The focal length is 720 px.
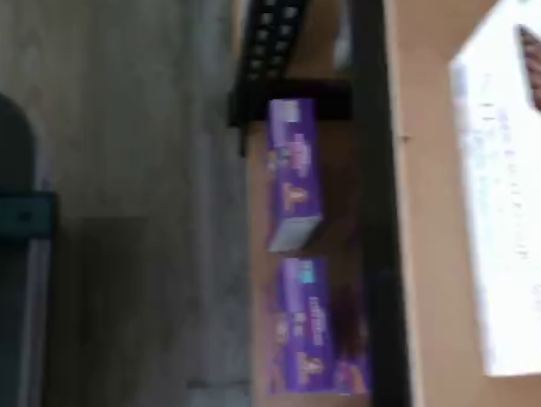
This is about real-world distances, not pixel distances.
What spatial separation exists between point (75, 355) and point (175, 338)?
0.437 feet

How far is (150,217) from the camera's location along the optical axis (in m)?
1.045

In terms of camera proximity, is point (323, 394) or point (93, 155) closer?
point (323, 394)

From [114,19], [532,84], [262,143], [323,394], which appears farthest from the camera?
[114,19]

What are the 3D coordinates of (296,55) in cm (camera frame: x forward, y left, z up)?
(103.1, -3.7, 21.2)

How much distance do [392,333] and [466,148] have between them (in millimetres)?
90

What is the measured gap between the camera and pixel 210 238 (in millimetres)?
1047

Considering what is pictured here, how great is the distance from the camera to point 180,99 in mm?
1102

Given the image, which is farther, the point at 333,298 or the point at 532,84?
the point at 333,298

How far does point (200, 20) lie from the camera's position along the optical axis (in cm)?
114.3

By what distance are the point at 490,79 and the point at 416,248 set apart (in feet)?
0.254

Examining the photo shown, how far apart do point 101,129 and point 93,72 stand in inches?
3.71

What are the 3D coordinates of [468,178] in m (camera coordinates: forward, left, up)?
(0.314, -0.088, 0.011)

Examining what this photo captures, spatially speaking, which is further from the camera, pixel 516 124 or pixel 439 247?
pixel 439 247

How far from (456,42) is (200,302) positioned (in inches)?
29.02

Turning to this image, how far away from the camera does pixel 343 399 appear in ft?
3.045

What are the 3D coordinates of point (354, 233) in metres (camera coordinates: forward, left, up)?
(0.986, -0.116, -0.041)

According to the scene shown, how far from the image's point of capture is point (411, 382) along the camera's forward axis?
30.7 centimetres

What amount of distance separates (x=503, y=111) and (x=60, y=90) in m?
0.914

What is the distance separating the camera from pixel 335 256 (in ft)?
3.201

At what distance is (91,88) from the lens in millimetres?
1093

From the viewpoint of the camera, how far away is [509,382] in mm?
299

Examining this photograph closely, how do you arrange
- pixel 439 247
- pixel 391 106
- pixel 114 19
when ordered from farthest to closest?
pixel 114 19 → pixel 391 106 → pixel 439 247
